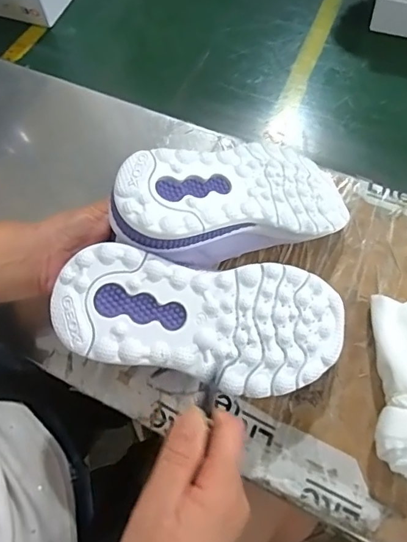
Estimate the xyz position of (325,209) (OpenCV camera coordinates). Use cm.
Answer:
(10.0, -5.5, 37.1)

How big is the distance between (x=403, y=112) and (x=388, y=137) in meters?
0.040

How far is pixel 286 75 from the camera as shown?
51.1cm

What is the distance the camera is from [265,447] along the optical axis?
1.216 feet

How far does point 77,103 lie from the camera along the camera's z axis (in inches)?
18.86

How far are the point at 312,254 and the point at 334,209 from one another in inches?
1.92

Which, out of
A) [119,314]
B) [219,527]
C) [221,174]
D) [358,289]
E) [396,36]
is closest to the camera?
[219,527]

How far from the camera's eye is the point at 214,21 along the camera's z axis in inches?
21.25

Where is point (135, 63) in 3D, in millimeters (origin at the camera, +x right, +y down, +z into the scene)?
(-88, -275, 553)

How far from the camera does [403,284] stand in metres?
0.394

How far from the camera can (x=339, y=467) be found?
36.4 centimetres

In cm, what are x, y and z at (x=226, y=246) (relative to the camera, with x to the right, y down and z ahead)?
(1.9, -2.5, 36.4)

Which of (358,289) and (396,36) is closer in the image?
(358,289)

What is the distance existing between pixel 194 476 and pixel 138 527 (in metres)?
0.037

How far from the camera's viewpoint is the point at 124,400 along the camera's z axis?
390mm

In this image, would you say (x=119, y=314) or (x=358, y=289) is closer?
(x=119, y=314)

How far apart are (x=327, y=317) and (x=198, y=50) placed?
14.67 inches

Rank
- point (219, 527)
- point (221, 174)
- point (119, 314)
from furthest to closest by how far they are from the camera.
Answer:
1. point (221, 174)
2. point (119, 314)
3. point (219, 527)

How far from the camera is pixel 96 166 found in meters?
0.487

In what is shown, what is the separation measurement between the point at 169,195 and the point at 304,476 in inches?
8.69

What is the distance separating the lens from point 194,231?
31.2cm

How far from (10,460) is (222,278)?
0.630 ft

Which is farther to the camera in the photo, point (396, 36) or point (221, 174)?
point (396, 36)
